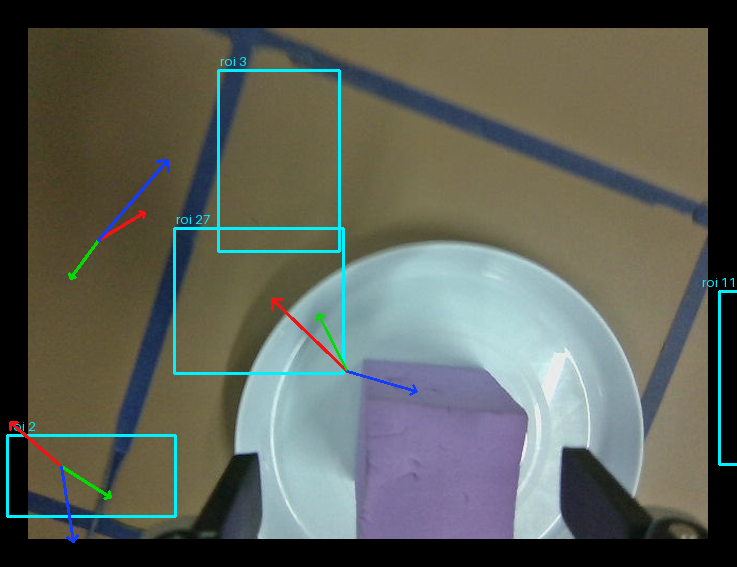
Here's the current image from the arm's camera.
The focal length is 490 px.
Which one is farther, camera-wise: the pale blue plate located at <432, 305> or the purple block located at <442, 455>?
the pale blue plate
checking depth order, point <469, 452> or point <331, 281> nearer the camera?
point <469, 452>
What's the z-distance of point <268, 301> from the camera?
around 0.239m
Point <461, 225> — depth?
around 0.239m
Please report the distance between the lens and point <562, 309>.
around 0.237m
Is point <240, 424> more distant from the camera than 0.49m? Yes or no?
no
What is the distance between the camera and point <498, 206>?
around 0.239m
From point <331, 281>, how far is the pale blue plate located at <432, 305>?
around 0.050m
